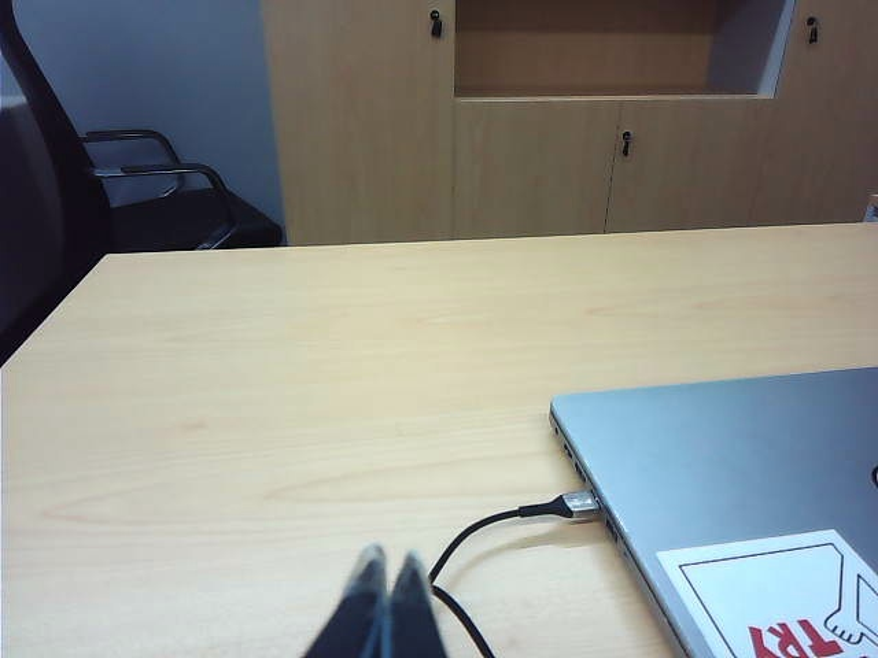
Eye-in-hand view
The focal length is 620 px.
Vertical gripper aim correction toward the sticker near (797,595) (wrist cam): down
depth reading for the sticker near (797,595): 26.3 centimeters
lateral correction for the laptop near (736,487): right 15.4 centimeters
